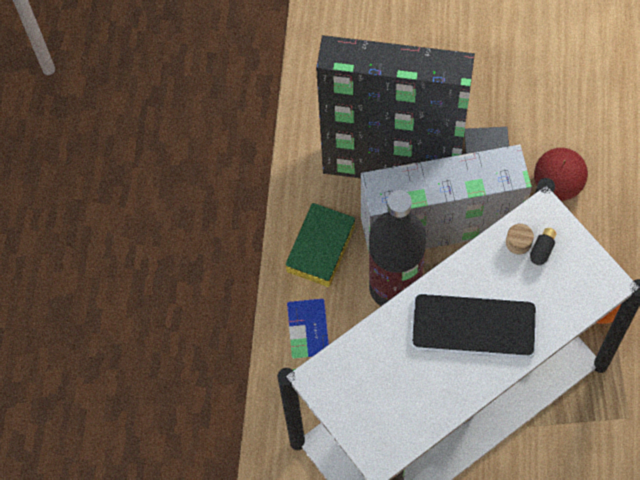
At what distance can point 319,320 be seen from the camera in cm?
208.1

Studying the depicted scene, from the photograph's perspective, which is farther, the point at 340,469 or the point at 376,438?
the point at 340,469

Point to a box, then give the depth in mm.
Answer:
(389,104), 1934 mm

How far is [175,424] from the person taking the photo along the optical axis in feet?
9.575

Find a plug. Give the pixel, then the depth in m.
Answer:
(543, 247), 1.754 m

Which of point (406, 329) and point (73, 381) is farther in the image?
point (73, 381)

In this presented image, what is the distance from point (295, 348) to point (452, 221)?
0.940 feet

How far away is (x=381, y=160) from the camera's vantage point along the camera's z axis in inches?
82.55

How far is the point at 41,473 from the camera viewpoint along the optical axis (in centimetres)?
288.8

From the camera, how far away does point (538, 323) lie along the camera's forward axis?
5.713 ft

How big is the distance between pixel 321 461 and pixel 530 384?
0.311 metres

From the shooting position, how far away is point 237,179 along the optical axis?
3.122 m

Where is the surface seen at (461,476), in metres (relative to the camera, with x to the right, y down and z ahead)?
(0.194, 0.324, 1.990)

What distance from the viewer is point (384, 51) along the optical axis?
187.8cm

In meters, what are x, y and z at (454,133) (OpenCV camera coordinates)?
(0.184, -0.145, 1.983)

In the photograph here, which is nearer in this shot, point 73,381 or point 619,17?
point 619,17

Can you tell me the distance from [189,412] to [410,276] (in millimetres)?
1073

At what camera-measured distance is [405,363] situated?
1.727m

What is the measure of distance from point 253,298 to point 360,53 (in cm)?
121.0
